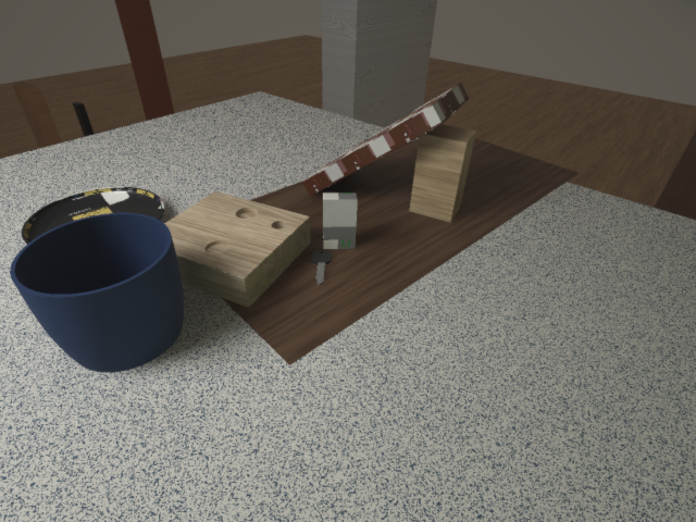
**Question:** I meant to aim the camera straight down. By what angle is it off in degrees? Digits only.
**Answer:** 53

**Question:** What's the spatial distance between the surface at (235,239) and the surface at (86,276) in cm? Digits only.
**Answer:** 12

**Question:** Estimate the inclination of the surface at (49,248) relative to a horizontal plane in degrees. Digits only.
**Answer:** 90

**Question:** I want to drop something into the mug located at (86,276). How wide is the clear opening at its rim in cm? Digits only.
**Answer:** 9

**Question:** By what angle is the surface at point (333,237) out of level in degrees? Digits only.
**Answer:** 90

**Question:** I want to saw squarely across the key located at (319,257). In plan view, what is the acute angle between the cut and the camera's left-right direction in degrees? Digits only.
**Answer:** 0

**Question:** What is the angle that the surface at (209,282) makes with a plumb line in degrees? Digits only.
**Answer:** 0

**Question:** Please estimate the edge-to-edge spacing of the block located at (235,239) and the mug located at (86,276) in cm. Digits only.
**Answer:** 2

